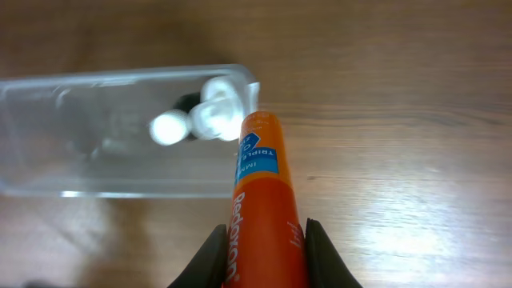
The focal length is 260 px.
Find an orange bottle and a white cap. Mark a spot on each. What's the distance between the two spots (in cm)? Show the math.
Orange bottle: pixel (266, 254), depth ≈ 7.1 cm
White cap: pixel (170, 130), depth ≈ 24.3 cm
Difference across the image ≈ 9.2 cm
Depth difference = 24.3 - 7.1 = 17.2 cm
Straight-line distance = √(difference across the image² + depth difference²) = √(9.2² + 17.2²) = 19.5 cm
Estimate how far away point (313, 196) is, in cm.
36.7
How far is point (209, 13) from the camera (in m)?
0.319
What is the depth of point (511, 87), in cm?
29.9
